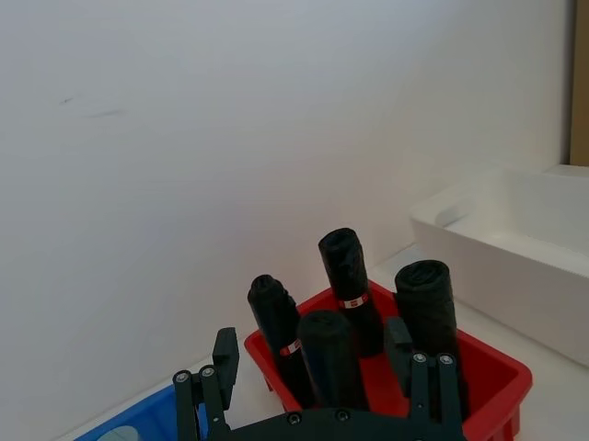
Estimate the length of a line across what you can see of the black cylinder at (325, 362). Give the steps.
Real span ≈ 3.8 cm
Edges: (307, 367), (356, 356)
Span in pixels = √((356 − 307)² + (367 − 356)²) = 50 px
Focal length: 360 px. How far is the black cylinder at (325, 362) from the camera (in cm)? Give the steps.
Depth = focal length × real span / span in pixels = 360 × 3.8 / 50 = 27.4 cm
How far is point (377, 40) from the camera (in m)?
0.538
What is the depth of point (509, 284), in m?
0.392
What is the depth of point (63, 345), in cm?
43.3
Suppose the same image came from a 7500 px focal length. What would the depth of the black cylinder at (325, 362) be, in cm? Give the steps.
Depth = focal length × real span / span in pixels = 7500 × 3.8 / 50 = 570.0 cm
